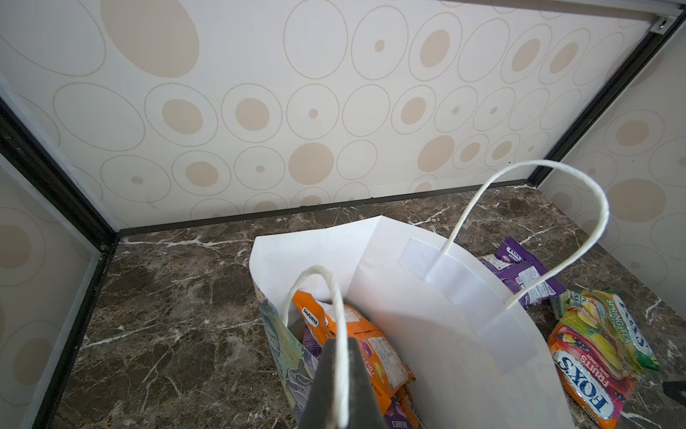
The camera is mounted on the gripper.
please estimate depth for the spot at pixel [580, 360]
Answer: approximately 0.380 m
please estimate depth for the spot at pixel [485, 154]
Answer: approximately 0.688 m
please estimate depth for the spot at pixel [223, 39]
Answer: approximately 0.345 m
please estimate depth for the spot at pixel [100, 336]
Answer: approximately 0.363 m
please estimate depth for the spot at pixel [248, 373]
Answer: approximately 0.356 m
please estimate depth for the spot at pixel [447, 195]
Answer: approximately 0.684 m
